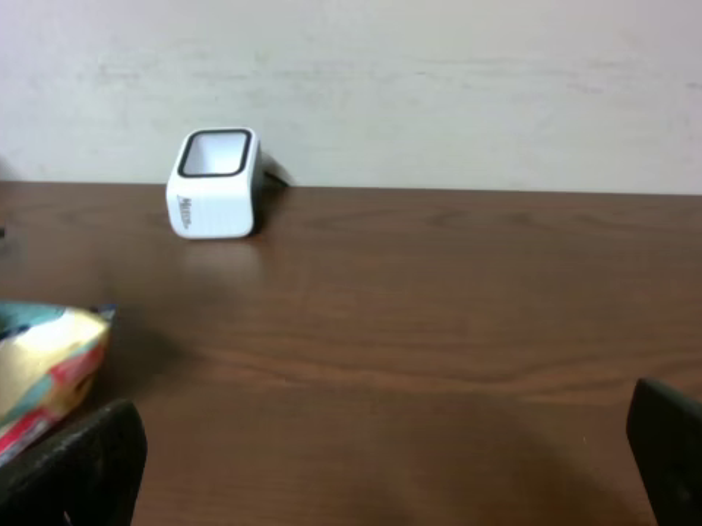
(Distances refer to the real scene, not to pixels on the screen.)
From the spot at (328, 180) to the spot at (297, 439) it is 384 mm.
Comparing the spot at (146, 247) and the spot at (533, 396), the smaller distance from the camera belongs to the spot at (533, 396).
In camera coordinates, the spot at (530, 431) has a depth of 281 mm.
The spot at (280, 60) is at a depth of 535 mm.
